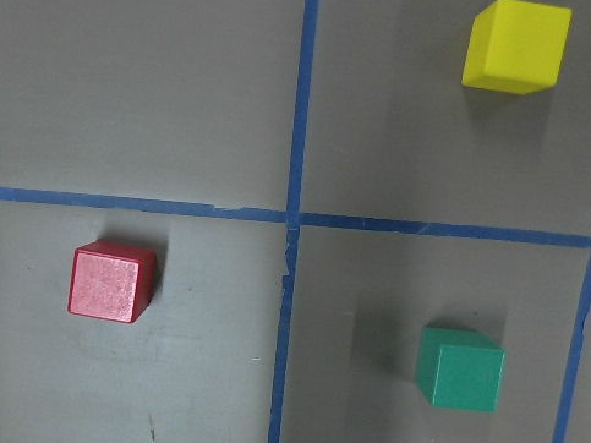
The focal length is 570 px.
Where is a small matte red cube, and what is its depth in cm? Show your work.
Pixel: (111, 284)
Edges: (72, 275), (152, 287)
Size in the image = sqrt((152 - 72)^2 + (287 - 275)^2) = 81 px
Real size: about 6.3 cm
Distance = focal length * real size / size in the image = 570 * 6.3 / 81 = 44.3 cm
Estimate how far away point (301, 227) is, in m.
0.446
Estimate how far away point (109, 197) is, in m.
0.444
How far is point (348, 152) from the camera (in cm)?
43.4
